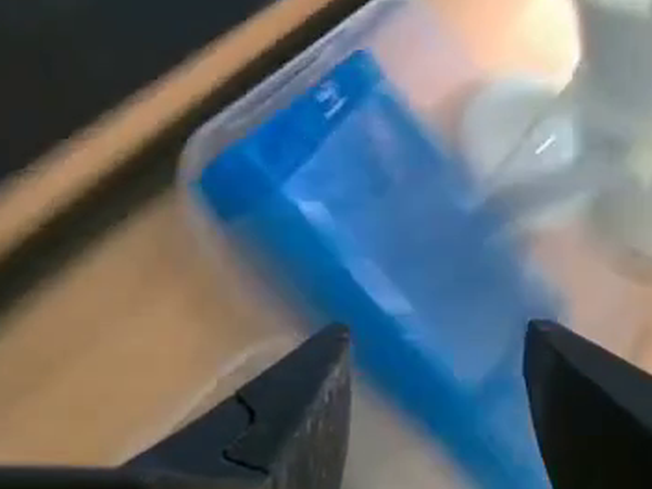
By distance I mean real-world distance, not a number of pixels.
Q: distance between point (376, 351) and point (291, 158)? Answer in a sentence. Measured in 3D, the distance from point (376, 351) to point (291, 158) is 7.3 centimeters.
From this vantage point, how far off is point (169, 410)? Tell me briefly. The z-distance from the camera to point (169, 410) is 25.6 centimeters.
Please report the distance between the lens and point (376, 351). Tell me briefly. Point (376, 351) lies at roughly 21.1 centimeters from the camera.
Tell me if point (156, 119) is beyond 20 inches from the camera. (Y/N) N
